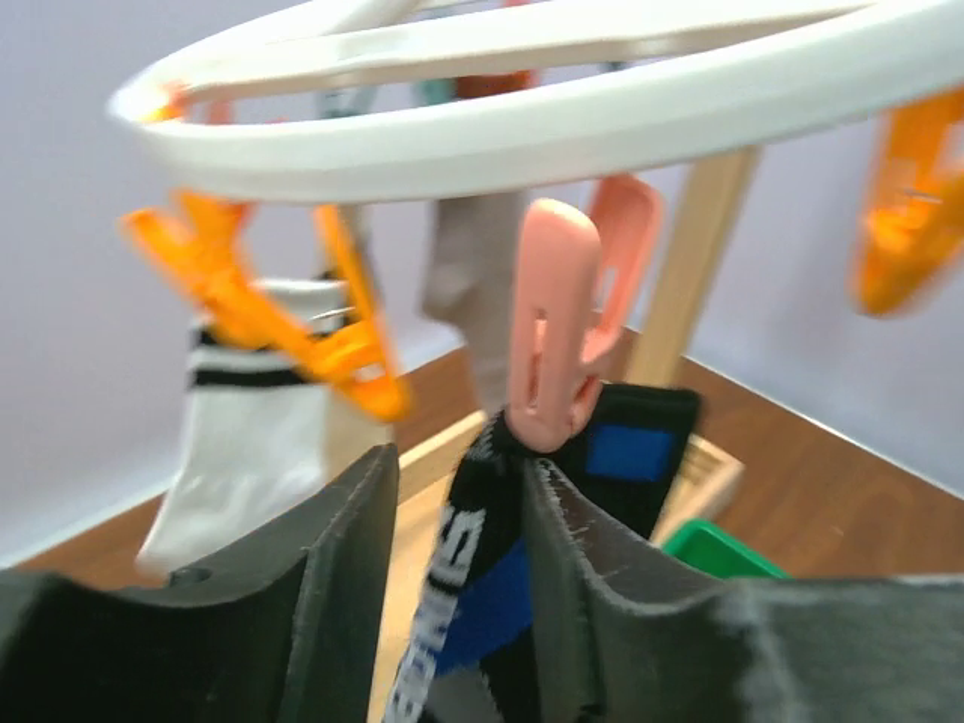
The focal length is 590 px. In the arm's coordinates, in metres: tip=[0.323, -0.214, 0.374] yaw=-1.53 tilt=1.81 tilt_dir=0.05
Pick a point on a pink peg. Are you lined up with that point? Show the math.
Pink peg: pixel (550, 326)
Going straight down, the gripper lands: below the picture
Offset right in the picture ≈ 0.019 m
Offset up in the picture ≈ -0.010 m, ignoring height (the point only appears above the landing spot because of the viewpoint)
Picture right, in the arm's axes = (cos(yaw), sin(yaw)) = (cos(-1.53), sin(-1.53)) = (0.041, -0.999)
Picture up, in the arm's axes = (-sin(yaw), cos(yaw)) = (0.999, 0.041)
Move = offset right × picture right + offset up × picture up = 0.019 × (0.041, -0.999) + (-0.010) × (0.999, 0.041) = (-0.009, -0.019) m
Goal = tip + move = (0.323, -0.214) + (-0.009, -0.019) = (0.314, -0.233) m
Distance to move = √((-0.009)² + (-0.019)²) = 0.021 m
Lined up (within 0.02 m)? 0.021 ≥ 0.02, so no
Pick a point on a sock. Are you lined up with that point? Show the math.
Sock: pixel (490, 586)
Going straight down, the gripper lands: below the picture
Offset right in the picture ≈ 0.009 m
Offset up in the picture ≈ -0.014 m, ignoring height (the point only appears above the landing spot because of the viewpoint)
Picture right, in the arm's axes = (cos(yaw), sin(yaw)) = (cos(-1.53), sin(-1.53)) = (0.041, -0.999)
Picture up, in the arm's axes = (-sin(yaw), cos(yaw)) = (0.999, 0.041)
Move = offset right × picture right + offset up × picture up = 0.009 × (0.041, -0.999) + (-0.014) × (0.999, 0.041) = (-0.014, -0.010) m
Goal = tip + move = (0.323, -0.214) + (-0.014, -0.010) = (0.309, -0.224) m
Distance to move = √((-0.014)² + (-0.010)²) = 0.017 m
Lined up (within 0.02 m)? 0.017 < 0.02, so yes
